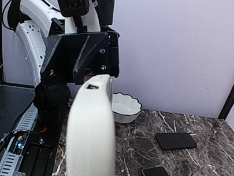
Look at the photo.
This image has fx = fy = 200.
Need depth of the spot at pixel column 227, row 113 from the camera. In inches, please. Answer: 33.7 inches, roughly.
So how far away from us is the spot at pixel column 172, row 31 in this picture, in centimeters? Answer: 68.2 centimeters from the camera.
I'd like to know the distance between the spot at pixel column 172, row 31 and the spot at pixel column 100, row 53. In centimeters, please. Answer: Straight line: 52.0 centimeters.
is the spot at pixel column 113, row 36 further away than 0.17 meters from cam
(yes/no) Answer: Yes
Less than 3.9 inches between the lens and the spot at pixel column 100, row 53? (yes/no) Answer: No
